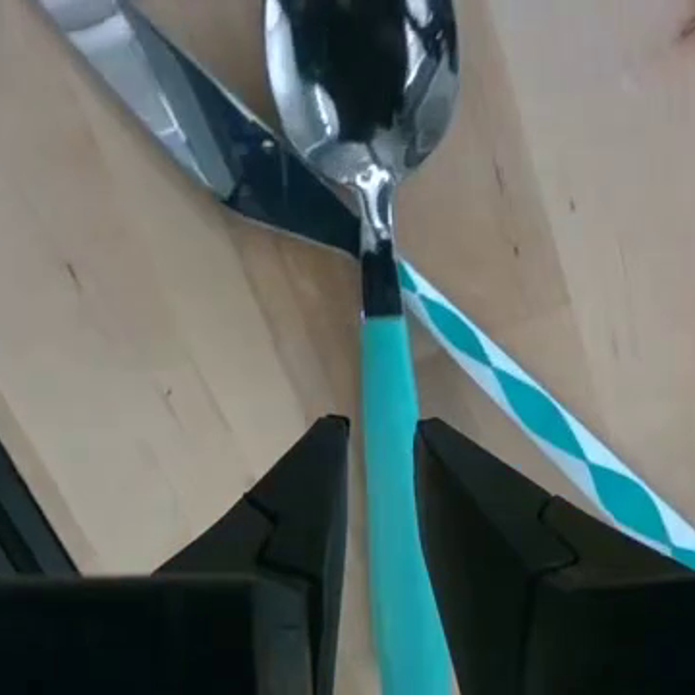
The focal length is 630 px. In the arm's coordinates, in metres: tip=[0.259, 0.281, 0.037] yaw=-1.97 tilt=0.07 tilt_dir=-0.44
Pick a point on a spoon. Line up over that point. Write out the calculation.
Spoon: at (365, 116)
Spot straight below the gripper: (385, 393)
Error right in the picture ≈ -0.005 m
Error up in the picture ≈ 0.056 m
Picture right, in the arm's axes = (cos(yaw), sin(yaw)) = (cos(-1.97), sin(-1.97)) = (-0.389, -0.921)
Picture up, in the arm's axes = (-sin(yaw), cos(yaw)) = (0.921, -0.389)
Move = error right × picture right + error up × picture up = -0.005 × (-0.389, -0.921) + 0.056 × (0.921, -0.389) = (0.054, -0.017) m
Target = tip + move = (0.259, 0.281) + (0.054, -0.017) = (0.313, 0.264) m
Distance to move = √(0.054² + (-0.017)²) = 0.057 m
Lined up already (within 0.02 m)? 0.057 ≥ 0.02, so no
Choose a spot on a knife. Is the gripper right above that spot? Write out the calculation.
Knife: at (452, 329)
Spot straight below the gripper: (385, 393)
Error right in the picture ≈ 0.015 m
Error up in the picture ≈ 0.012 m
Picture right, in the arm's axes = (cos(yaw), sin(yaw)) = (cos(-1.97), sin(-1.97)) = (-0.389, -0.921)
Picture up, in the arm's axes = (-sin(yaw), cos(yaw)) = (0.921, -0.389)
Move = error right × picture right + error up × picture up = 0.015 × (-0.389, -0.921) + 0.012 × (0.921, -0.389) = (0.005, -0.018) m
Target = tip + move = (0.259, 0.281) + (0.005, -0.018) = (0.264, 0.263) m
Distance to move = √(0.005² + (-0.018)²) = 0.019 m
Lined up (within 0.02 m)? 0.019 < 0.02, so yes
